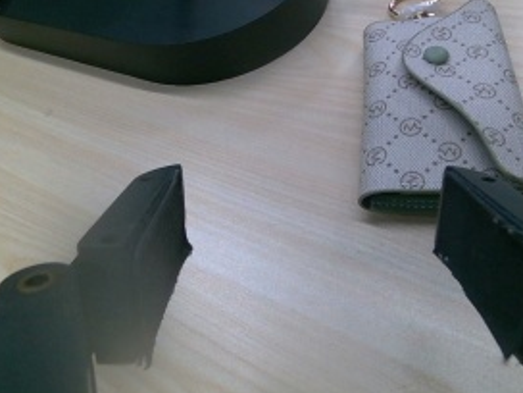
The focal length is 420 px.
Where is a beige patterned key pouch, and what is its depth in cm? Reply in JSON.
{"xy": [447, 114], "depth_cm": 16.3}
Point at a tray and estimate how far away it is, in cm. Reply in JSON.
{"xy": [174, 10], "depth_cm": 28.8}
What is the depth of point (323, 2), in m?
0.252
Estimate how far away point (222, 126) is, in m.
0.216
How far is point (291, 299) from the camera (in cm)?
15.7
